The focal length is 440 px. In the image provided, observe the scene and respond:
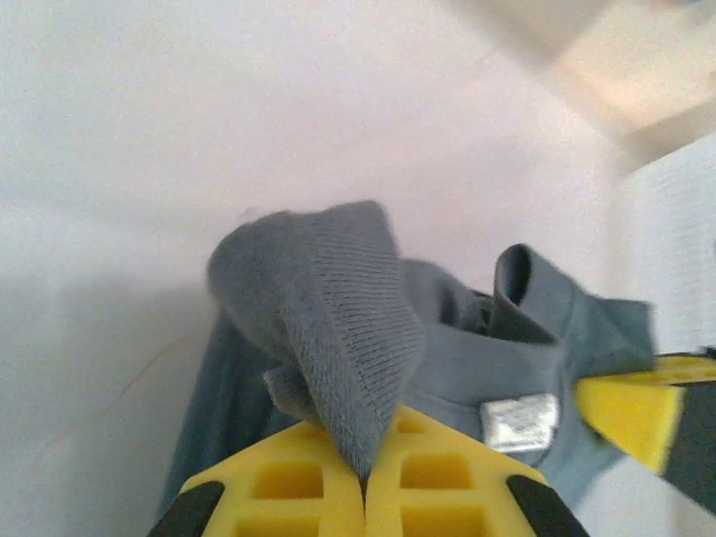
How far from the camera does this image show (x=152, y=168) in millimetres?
206

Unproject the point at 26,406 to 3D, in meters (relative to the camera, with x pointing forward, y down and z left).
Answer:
(0.170, 0.054, 0.129)

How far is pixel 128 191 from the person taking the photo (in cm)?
19.8

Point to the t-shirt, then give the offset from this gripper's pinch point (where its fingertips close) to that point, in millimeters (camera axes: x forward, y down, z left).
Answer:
[335, 324], offset (-20, -25, 6)

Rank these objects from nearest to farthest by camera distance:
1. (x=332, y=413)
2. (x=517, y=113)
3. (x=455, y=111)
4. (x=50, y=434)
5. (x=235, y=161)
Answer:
(x=332, y=413), (x=50, y=434), (x=235, y=161), (x=455, y=111), (x=517, y=113)

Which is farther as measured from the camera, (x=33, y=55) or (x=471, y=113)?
(x=471, y=113)

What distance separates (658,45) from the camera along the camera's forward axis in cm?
42.1

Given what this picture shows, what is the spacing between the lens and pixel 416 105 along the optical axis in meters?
0.329

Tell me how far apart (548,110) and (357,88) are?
0.268m

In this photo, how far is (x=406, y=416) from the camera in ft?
0.279

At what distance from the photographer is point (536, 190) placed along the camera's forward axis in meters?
0.435

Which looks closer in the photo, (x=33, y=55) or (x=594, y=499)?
(x=33, y=55)

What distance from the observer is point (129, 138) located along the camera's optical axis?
0.200 metres

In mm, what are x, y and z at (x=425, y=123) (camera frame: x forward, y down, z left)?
(333, -109, -51)

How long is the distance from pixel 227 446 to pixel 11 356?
0.097 metres

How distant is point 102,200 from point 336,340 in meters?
0.166

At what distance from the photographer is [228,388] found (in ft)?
0.701

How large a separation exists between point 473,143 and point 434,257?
11.4 cm

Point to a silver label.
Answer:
(520,421)
